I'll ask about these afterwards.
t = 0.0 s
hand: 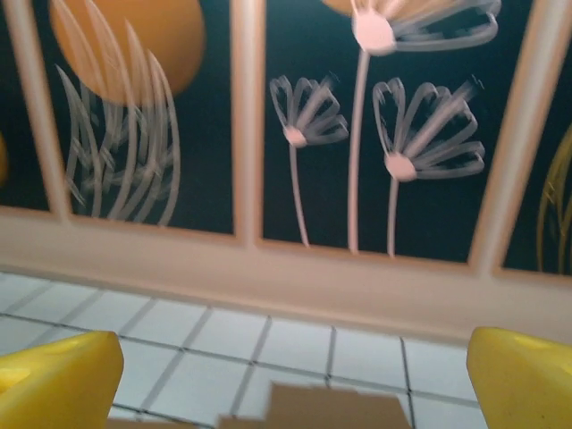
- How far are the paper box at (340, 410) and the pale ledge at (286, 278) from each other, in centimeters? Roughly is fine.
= 22
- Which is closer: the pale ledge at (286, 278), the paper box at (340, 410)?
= paper box
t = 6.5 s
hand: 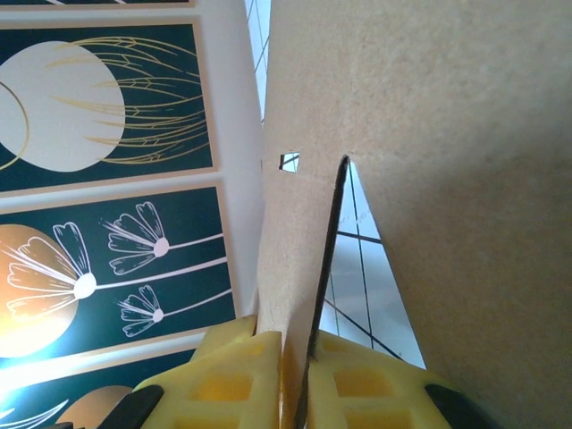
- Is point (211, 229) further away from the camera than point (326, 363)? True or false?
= True
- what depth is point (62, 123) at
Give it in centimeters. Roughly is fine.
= 70
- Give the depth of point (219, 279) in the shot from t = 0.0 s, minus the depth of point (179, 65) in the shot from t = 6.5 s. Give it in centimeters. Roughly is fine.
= -14
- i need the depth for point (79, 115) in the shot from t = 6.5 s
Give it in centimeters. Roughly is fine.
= 71
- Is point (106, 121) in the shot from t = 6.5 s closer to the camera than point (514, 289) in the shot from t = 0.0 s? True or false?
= False
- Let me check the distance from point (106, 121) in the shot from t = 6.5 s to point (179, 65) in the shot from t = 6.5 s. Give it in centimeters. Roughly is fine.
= 19
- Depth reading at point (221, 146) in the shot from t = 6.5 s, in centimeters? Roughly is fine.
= 76
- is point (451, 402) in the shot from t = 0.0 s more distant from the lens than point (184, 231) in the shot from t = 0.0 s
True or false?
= False
